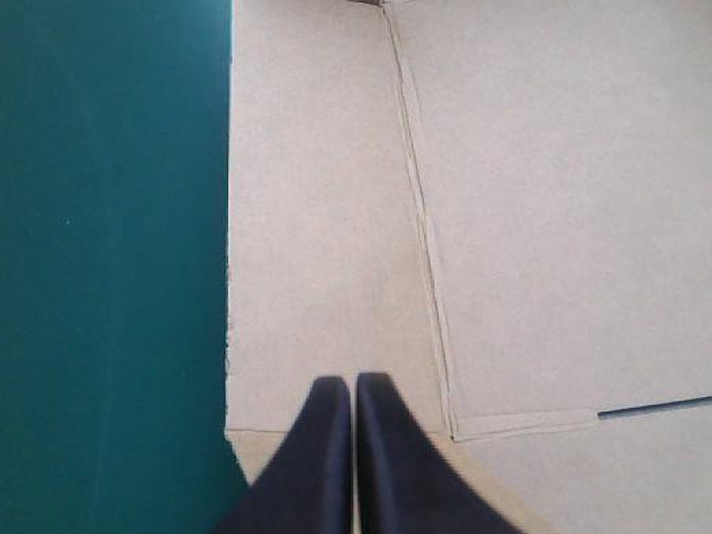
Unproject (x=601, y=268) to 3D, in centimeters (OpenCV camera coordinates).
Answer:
(11.1, 0.0, 30.8)

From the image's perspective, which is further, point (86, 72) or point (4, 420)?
point (86, 72)

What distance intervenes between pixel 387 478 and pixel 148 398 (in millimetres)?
269

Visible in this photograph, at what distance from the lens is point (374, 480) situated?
0.086 meters

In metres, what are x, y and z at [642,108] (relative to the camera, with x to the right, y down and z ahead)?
(0.145, -0.081, 0.343)

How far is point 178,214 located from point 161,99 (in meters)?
0.094

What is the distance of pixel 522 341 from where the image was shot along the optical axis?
30.0 centimetres

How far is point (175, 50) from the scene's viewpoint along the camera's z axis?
44.6 centimetres

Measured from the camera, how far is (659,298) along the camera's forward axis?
0.970ft

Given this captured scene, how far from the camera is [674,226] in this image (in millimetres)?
310

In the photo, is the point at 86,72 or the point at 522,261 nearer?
the point at 522,261

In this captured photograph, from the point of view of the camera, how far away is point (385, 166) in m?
0.356

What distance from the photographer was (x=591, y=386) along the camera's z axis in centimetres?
28.4

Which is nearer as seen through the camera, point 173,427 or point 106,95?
point 173,427

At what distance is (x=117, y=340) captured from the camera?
1.140ft

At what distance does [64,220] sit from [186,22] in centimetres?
16.4

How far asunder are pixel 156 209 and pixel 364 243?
132 mm

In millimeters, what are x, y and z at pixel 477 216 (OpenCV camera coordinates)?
(61, -25, 335)

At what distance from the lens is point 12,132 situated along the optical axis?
442mm

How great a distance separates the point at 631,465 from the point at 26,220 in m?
0.349

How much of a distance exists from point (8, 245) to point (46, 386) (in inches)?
4.00
